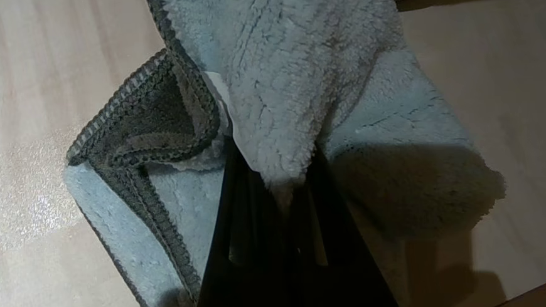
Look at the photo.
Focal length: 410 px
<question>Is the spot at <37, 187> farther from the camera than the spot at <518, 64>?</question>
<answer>nope</answer>
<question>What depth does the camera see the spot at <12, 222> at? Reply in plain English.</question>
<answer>It's 16.2 centimetres away.</answer>
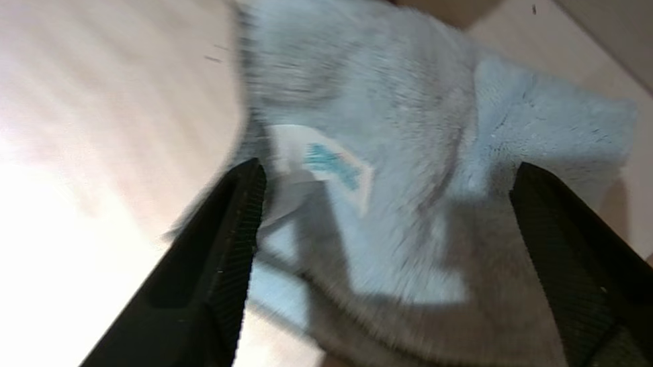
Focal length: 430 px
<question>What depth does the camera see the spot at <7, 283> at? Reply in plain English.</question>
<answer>It's 19.7 centimetres away.</answer>
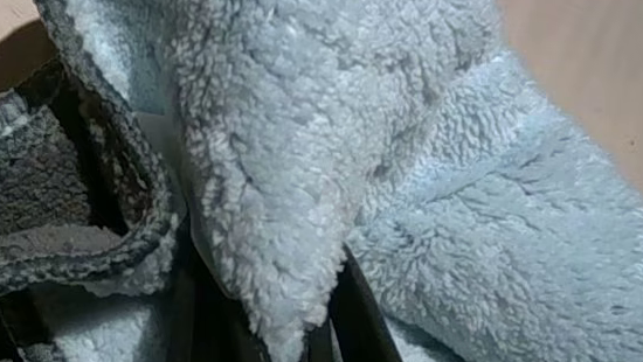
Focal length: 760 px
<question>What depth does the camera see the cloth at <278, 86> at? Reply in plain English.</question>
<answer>It's 10.4 centimetres away.</answer>
